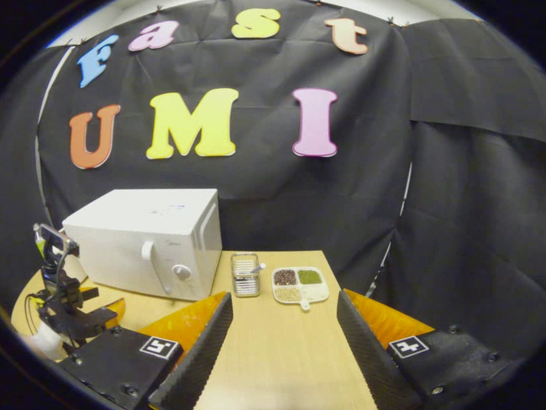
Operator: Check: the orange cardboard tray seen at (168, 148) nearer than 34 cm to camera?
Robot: I can't spot any orange cardboard tray.
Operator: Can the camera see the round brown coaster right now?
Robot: No.
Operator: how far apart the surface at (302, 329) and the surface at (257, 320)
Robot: 11.0 cm.
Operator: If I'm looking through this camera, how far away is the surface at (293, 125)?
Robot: 73.5 cm.
